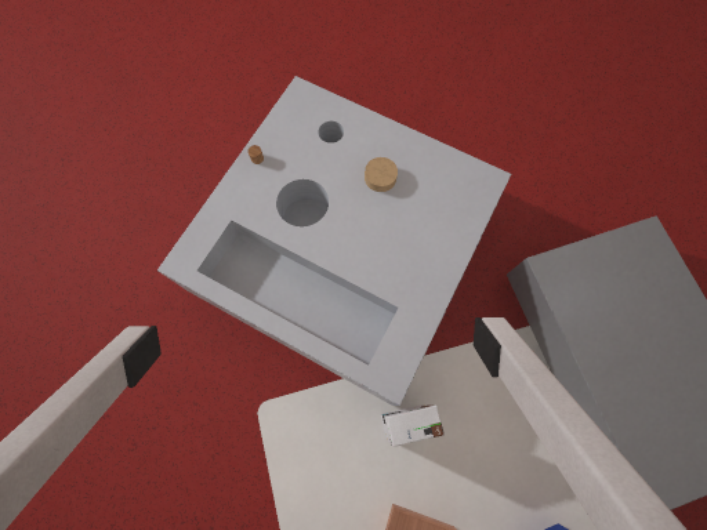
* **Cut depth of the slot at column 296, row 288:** 1.0 in
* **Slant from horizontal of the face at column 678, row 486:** 0 degrees
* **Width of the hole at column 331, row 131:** 0.8 in
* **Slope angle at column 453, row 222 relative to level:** 0 degrees
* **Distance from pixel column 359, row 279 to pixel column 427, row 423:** 4.2 in
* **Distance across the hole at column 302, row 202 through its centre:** 1.6 in
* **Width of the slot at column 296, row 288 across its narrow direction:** 1.8 in
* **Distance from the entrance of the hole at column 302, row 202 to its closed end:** 1.3 in
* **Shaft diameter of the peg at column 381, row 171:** 1.0 in
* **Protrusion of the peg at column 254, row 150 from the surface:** 0.4 in
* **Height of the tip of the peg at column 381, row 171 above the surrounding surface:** 0.4 in
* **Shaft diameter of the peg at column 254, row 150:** 0.4 in
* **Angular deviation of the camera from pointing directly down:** 18 degrees
